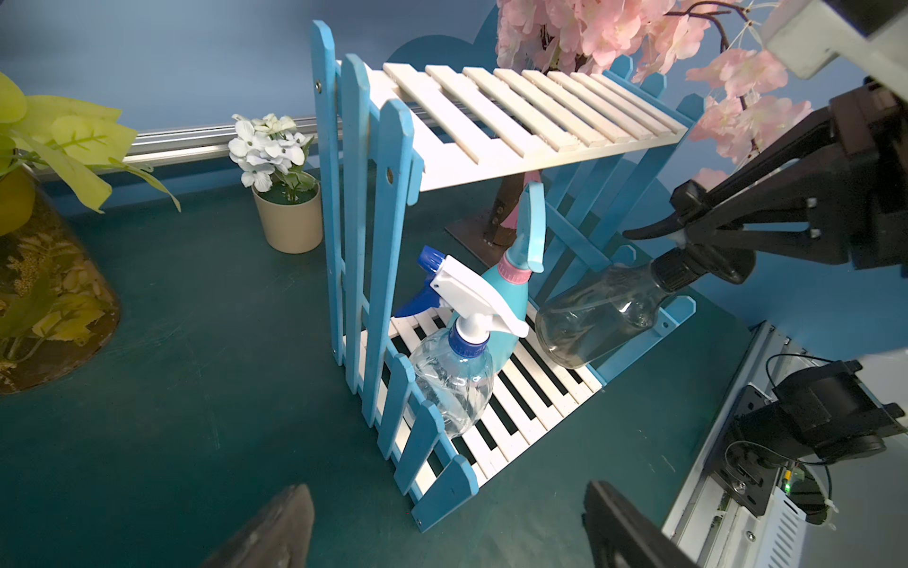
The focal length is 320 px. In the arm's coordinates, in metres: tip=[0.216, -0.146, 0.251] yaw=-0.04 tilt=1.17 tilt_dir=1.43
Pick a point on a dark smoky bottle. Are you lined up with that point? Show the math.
Dark smoky bottle: pixel (597, 315)
Going straight down, the gripper lands at: (387, 539)
Error right in the picture ~ 0.179 m
Error up in the picture ~ 0.166 m
Picture right, in the arm's axes = (cos(yaw), sin(yaw)) = (cos(-0.04), sin(-0.04)) = (0.999, -0.040)
Picture up, in the arm's axes = (-sin(yaw), cos(yaw)) = (0.040, 0.999)
Move = error right * picture right + error up * picture up = 0.179 * (0.999, -0.040) + 0.166 * (0.040, 0.999) = (0.185, 0.159) m
Target = tip + move = (0.216, -0.146) + (0.185, 0.159) = (0.401, 0.013) m
Distance to move = sqrt(0.185**2 + 0.159**2) = 0.244 m
Lined up (within 0.02 m)? 0.244 >= 0.02, so no
